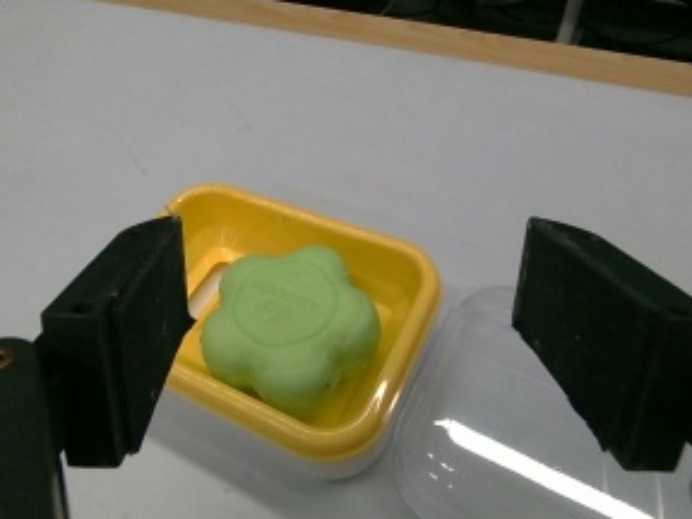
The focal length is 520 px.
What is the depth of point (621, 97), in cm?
31.9
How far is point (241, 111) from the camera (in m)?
0.349
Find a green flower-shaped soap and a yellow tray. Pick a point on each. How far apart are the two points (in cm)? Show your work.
Green flower-shaped soap: pixel (291, 332), depth ≈ 17.8 cm
Yellow tray: pixel (239, 224), depth ≈ 24.9 cm
Gap across the image ≈ 4.7 cm
Depth gap = 24.9 − 17.8 = 7.1 cm
Straight-line distance = √(gap across the image² + depth gap²) = √(4.7² + 7.1²) = 8.5 cm
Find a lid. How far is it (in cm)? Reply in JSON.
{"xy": [503, 460], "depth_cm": 18.6}
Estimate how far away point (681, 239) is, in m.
0.244
